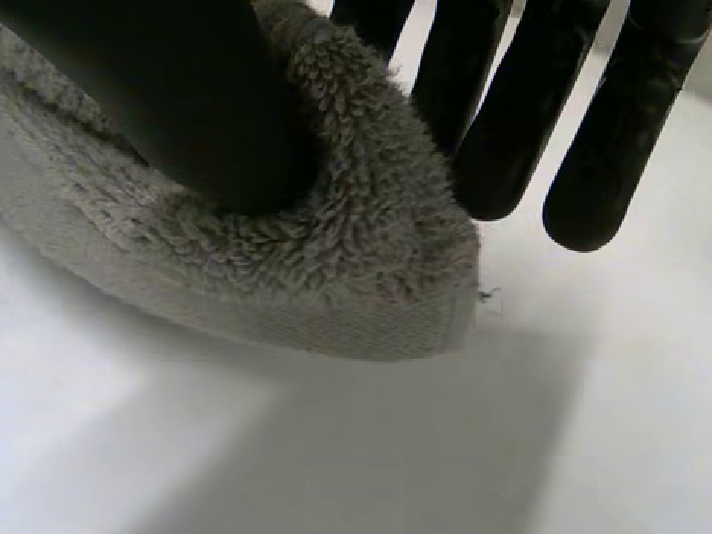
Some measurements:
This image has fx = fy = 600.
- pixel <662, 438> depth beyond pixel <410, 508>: 4cm
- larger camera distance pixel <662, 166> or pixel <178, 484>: Pixel <662, 166>
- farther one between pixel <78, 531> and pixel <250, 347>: Pixel <250, 347>
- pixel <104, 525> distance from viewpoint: 12cm
